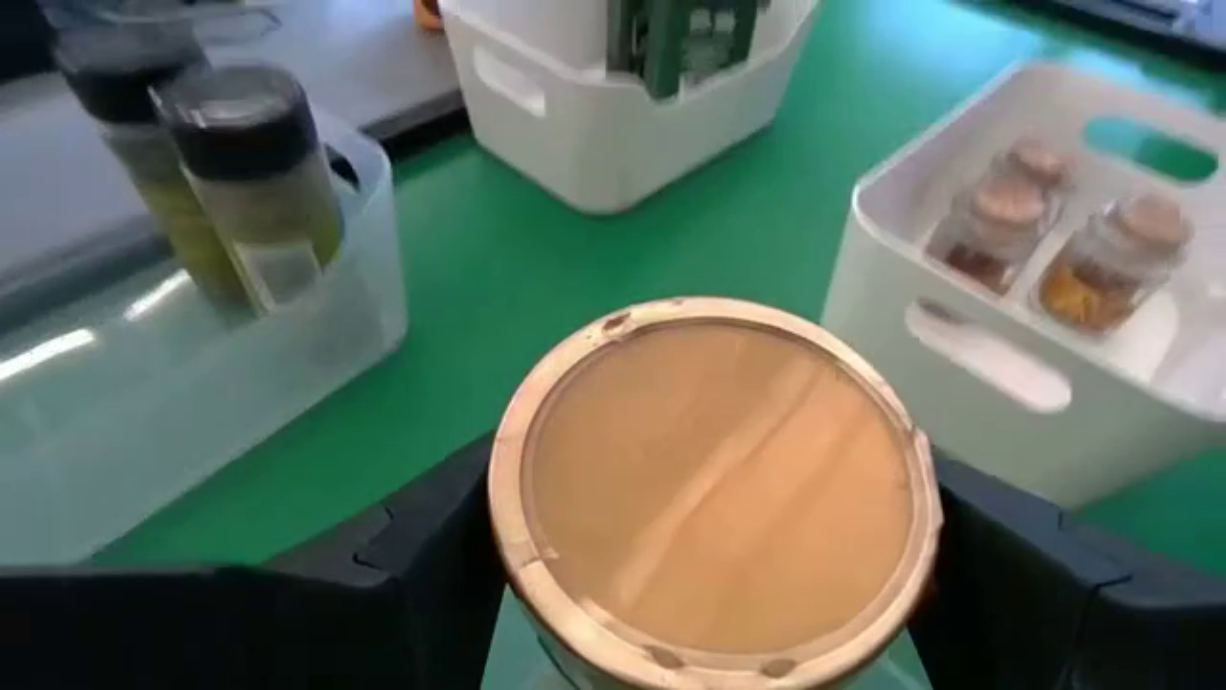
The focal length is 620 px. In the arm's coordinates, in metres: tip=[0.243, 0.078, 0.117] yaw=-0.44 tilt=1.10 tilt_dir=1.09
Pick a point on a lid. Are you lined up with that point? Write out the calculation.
Lid: at (502, 503)
Going straight down, the gripper lands at: (675, 459)
Offset right in the picture ≈ -0.026 m
Offset up in the picture ≈ -0.022 m
Picture right, in the arm's axes = (cos(yaw), sin(yaw)) = (cos(-0.44), sin(-0.44)) = (0.905, -0.426)
Picture up, in the arm's axes = (-sin(yaw), cos(yaw)) = (0.426, 0.905)
Move = offset right · picture right + offset up · picture up = -0.026 · (0.905, -0.426) + (-0.022) · (0.426, 0.905) = (-0.033, -0.009) m
Goal = tip + move = (0.243, 0.078) + (-0.033, -0.009) = (0.210, 0.069) m
Distance to move = √((-0.033)² + (-0.009)²) = 0.034 m
Lined up (within 0.02 m)? 0.034 ≥ 0.02, so no
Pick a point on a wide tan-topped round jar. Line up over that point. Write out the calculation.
Wide tan-topped round jar: at (713, 487)
Going straight down, the gripper lands at: (675, 459)
Offset right in the picture ≈ 0.000 m
Offset up in the picture ≈ -0.020 m
Picture right, in the arm's axes = (cos(yaw), sin(yaw)) = (cos(-0.44), sin(-0.44)) = (0.905, -0.426)
Picture up, in the arm's axes = (-sin(yaw), cos(yaw)) = (0.426, 0.905)
Move = offset right · picture right + offset up · picture up = 0.000 · (0.905, -0.426) + (-0.020) · (0.426, 0.905) = (-0.009, -0.018) m
Goal = tip + move = (0.243, 0.078) + (-0.009, -0.018) = (0.234, 0.060) m
Distance to move = √((-0.009)² + (-0.018)²) = 0.02012 m
Already lined up (within 0.02 m)? 0.02012 ≥ 0.02, so no
